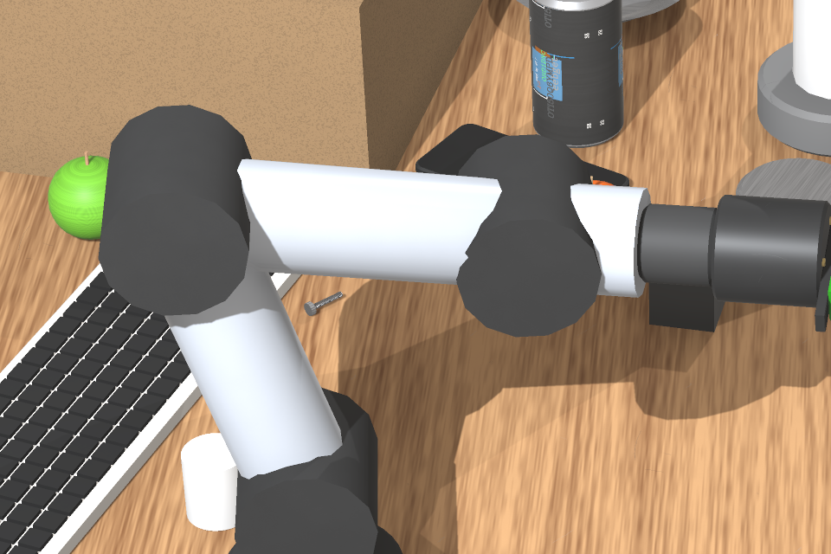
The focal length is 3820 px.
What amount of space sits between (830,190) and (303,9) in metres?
0.384

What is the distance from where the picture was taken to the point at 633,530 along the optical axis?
2390mm

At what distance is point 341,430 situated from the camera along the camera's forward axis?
227.7 centimetres

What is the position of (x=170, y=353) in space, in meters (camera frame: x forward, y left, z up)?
(2.541, 0.163, -0.051)

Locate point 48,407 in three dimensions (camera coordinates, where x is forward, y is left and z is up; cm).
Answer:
(250.0, 24.0, -8.5)

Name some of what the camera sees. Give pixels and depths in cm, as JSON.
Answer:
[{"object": "bolt", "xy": [312, 306], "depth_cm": 259.3}]

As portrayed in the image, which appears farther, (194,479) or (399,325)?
(399,325)

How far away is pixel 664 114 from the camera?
109.77 inches

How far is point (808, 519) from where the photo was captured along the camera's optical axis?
2391mm

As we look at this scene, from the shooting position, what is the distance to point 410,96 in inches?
108.68

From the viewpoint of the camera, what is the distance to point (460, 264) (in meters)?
2.222

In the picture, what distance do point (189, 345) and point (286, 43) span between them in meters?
0.479

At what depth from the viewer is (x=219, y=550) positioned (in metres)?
2.393

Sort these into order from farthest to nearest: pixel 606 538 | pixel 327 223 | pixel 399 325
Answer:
pixel 399 325 > pixel 606 538 > pixel 327 223

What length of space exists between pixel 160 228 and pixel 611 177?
646 mm

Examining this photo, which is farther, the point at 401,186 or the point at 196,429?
the point at 196,429

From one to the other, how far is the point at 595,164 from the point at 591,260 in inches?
20.52

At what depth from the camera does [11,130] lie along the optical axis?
2.742 m
